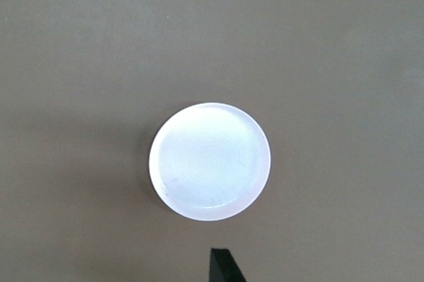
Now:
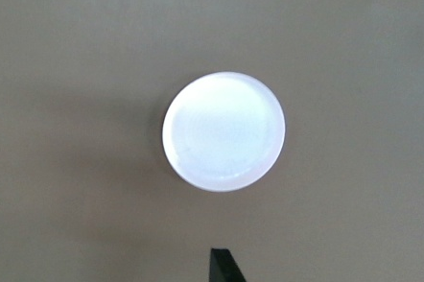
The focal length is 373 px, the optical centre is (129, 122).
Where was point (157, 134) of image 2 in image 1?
[144, 165]
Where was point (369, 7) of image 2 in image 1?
[346, 36]
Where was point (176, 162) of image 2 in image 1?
[163, 193]
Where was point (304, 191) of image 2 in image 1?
[293, 218]
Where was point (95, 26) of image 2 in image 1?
[80, 60]
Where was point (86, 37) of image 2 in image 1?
[71, 71]
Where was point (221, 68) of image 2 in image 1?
[205, 99]
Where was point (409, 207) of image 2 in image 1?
[398, 232]
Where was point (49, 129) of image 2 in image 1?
[36, 162]
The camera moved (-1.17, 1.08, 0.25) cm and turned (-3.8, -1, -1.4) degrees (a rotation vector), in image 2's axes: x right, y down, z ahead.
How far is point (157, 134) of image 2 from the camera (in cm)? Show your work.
Same point in image 1: (144, 165)
Lens distortion: small
With the camera's turn undone = (144, 165) rotated by (3.8, 1, 1.4) degrees = (150, 141)
Parallax in x = 150 - 157 = -7 px, too small to triangulate
Estimated depth ≈ 58.8 cm
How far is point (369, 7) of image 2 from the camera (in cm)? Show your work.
Same point in image 1: (346, 36)
Lens distortion: small
With the camera's turn undone = (346, 36) rotated by (3.8, 1, 1.4) degrees = (361, 14)
Parallax in x = 361 - 369 = -8 px, too small to triangulate
Estimated depth ≈ 53.8 cm
